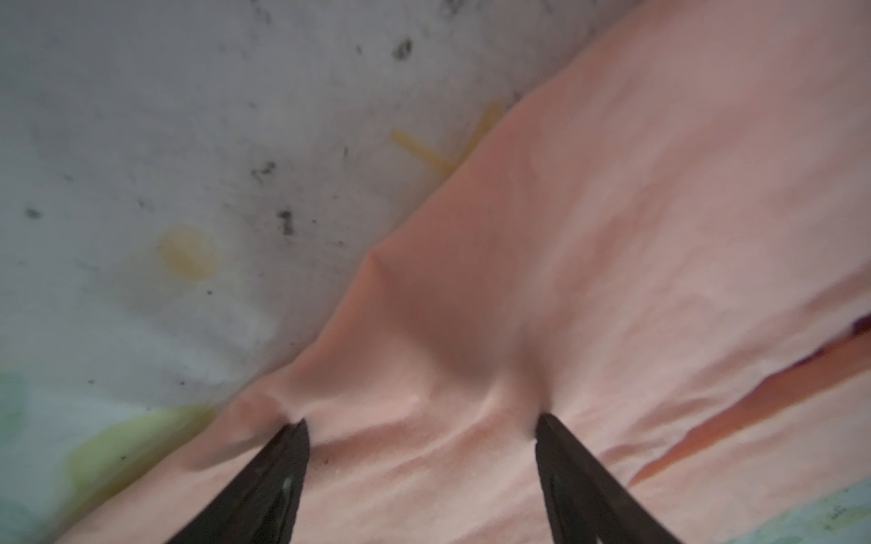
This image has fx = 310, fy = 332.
**Question:** What's the distance from my viewpoint to the cloth at (645,159) in cm? Answer in JSON.
**Answer:** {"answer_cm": 6.6}

**Question:** Is the cloth at (645,159) left or right of the gripper, and by how much in cm? Answer in JSON. Use signs: + is left.
**Answer:** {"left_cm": -4.9}

